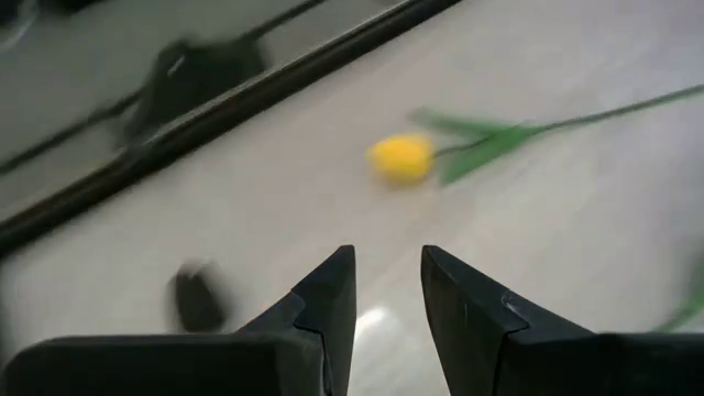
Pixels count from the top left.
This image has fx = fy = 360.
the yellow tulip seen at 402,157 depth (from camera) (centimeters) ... 26.9
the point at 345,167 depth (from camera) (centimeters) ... 29.9
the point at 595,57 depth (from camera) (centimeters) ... 33.8
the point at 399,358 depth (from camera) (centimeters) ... 22.5
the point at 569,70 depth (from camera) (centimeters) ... 33.3
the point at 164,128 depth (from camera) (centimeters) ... 31.1
